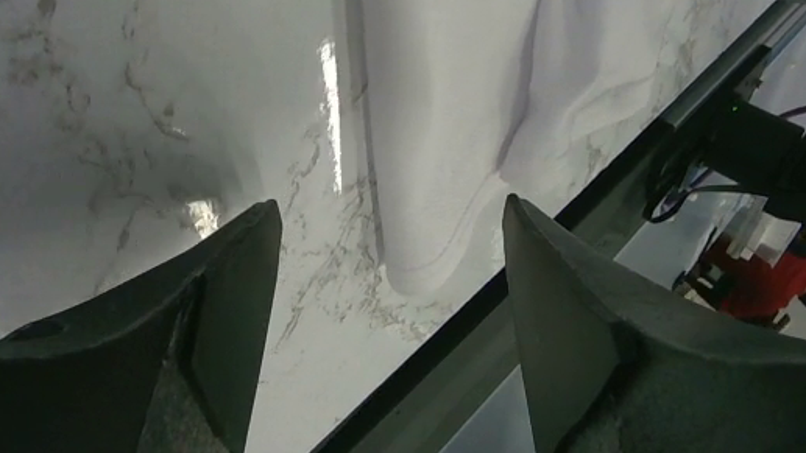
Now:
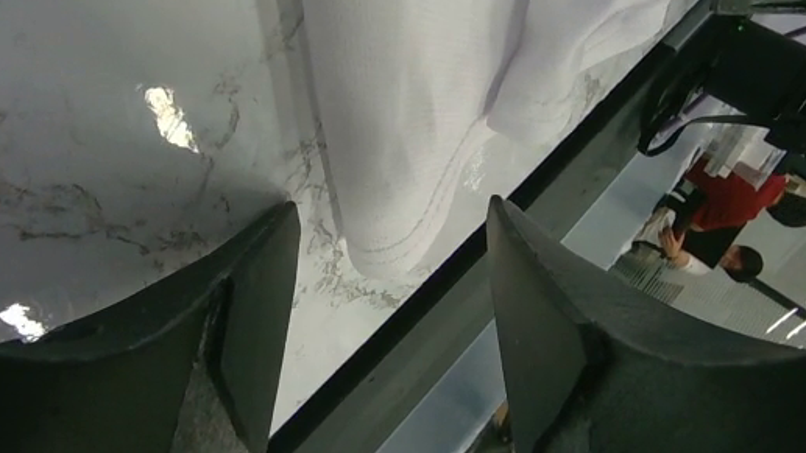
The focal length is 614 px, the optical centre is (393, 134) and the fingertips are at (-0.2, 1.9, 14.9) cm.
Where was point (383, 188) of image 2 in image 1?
[417, 217]
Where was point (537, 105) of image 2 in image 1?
[539, 160]
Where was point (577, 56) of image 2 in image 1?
[570, 121]
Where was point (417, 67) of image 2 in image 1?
[444, 126]
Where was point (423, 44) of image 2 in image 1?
[449, 109]
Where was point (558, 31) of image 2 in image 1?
[554, 102]
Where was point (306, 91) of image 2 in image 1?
[363, 140]
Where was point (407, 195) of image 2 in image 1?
[436, 225]
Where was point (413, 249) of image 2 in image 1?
[440, 272]
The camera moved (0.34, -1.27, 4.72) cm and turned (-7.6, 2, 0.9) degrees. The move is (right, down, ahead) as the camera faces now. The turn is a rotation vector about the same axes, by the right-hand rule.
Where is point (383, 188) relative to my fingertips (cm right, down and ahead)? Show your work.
Same point in image 1: (417, 217)
Lens distortion: small
With the camera's turn undone = (417, 217) rotated by (7.6, -2, -0.9) degrees = (396, 135)
Shift in y = 135 − 188 = -53 px
Pixels from centre = 135 − 134 = 1 px
Depth = (focal length × move down − pixels from centre × move ahead) / shift = (614 × (-1.27) − 1 × 4.72) / (-53) = (-779.78 − 4.72) / (-53) = -784.5 / (-53) = 14.8 cm
Right of the camera = (x − centre x) × depth / focal length = (383 − 393) × 14.8 / 614 = -0.2 cm
Down from the camera = (y − centre y) × depth / focal length = (188 − 134) × 14.8 / 614 = 1.3 cm
From the fingertips = (right, down, depth) − fingertips = (-0.2, 1.3, 14.8) − (-0.2, 1.9, 14.9) = (0.0, -0.6, -0.1) cm
Between the fingers? yes
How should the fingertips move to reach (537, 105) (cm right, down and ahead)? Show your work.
Same point in image 1: (539, 160)
Lens distortion: small
With the camera's turn undone = (539, 160) rotated by (7.6, -2, -0.9) degrees = (517, 76)
Shift in y = 76 − 105 = -29 px
Pixels from centre = 76 − 134 = -58 px
Depth = (focal length × move down − pixels from centre × move ahead) / shift = (614 × (-1.27) − (-58) × 4.72) / (-29) = (-779.78 − (-273.76)) / (-29) = -506.02 / (-29) = 17.4 cm
Right of the camera = (x − centre x) × depth / focal length = (537 − 393) × 17.4 / 614 = 4.1 cm
Down from the camera = (y − centre y) × depth / focal length = (105 − 134) × 17.4 / 614 = -0.8 cm
From the fingertips = (right, down, depth) − fingertips = (4.1, -0.8, 17.4) − (-0.2, 1.9, 14.9) = (4.3, -2.7, 2.5) cm
Between the fingers? no
